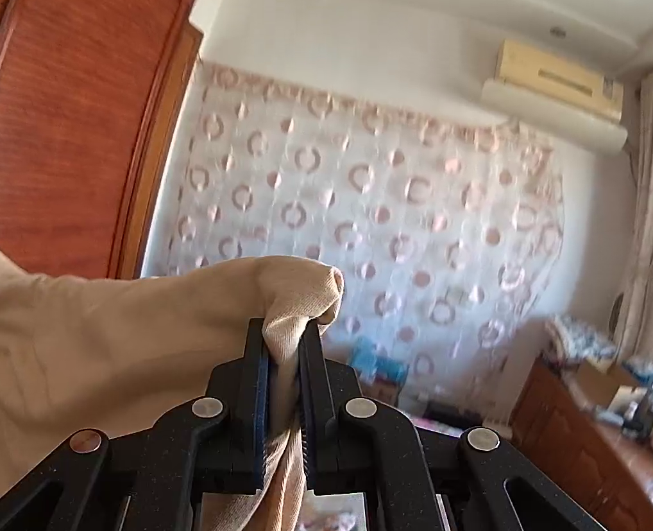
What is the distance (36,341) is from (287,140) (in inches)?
81.28

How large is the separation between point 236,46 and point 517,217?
1.862 meters

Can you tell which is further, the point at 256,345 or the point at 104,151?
the point at 104,151

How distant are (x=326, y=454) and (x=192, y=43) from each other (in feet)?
8.013

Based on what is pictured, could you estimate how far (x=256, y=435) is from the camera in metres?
0.073

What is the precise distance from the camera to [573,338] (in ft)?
5.440

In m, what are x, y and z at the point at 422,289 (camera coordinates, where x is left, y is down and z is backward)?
(-0.504, 0.132, -2.045)

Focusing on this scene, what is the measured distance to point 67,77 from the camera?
0.815 meters

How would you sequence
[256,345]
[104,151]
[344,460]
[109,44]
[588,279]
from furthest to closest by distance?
[588,279], [104,151], [109,44], [256,345], [344,460]

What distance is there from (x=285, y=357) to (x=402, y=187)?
6.476 feet

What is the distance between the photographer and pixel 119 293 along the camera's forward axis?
137 mm

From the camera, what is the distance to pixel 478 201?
6.263 feet

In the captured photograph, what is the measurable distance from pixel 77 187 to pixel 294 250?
50.32 inches

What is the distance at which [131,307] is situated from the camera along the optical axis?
0.133m

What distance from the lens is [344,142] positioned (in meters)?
2.010

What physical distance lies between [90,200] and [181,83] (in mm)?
1263

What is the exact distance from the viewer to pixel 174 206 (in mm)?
2244

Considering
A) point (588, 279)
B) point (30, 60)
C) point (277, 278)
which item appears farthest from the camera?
point (588, 279)

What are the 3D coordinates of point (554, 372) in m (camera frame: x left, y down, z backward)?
(-1.142, 0.549, -1.697)

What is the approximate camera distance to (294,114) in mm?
2039

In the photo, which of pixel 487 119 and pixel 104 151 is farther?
pixel 487 119

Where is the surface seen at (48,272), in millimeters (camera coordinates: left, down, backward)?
(839, 40, -996)
